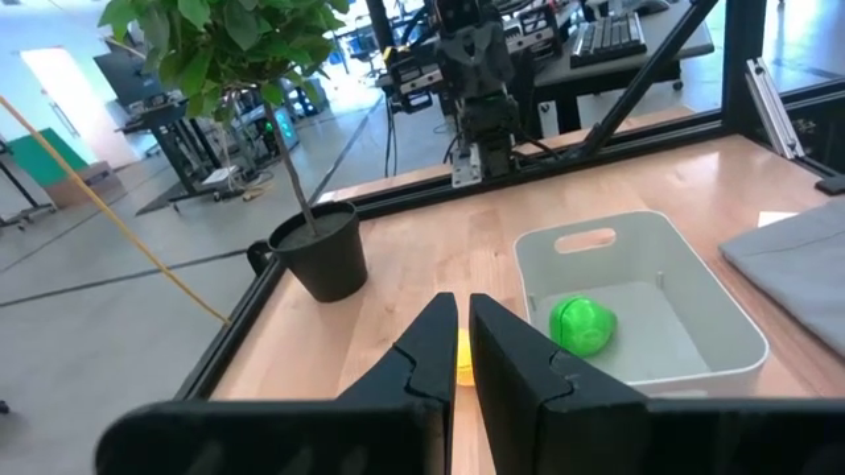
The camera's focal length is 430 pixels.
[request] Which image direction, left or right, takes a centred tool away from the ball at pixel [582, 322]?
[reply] left
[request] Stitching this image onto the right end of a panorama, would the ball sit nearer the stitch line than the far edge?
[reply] no
